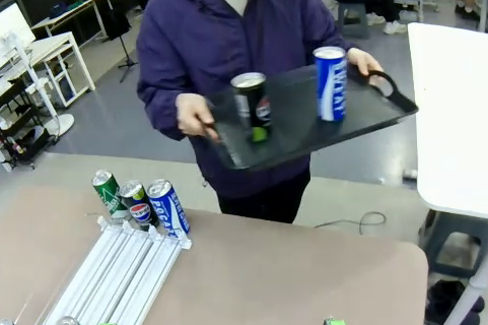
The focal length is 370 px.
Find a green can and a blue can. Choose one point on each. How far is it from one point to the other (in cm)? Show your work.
Green can: pixel (103, 181), depth ~ 76.1 cm
Blue can: pixel (162, 196), depth ~ 69.6 cm
Difference across the image ~ 14.8 cm
Depth difference = 76.1 - 69.6 = 6.5 cm
Total distance = sqrt(difference across the image**2 + depth difference**2) = sqrt(14.8**2 + 6.5**2) = 16.2 cm
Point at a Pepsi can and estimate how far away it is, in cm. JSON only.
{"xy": [253, 103], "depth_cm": 58.7}
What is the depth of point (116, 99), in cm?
334.0
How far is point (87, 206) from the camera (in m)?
0.921
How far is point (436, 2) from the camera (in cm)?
374.7
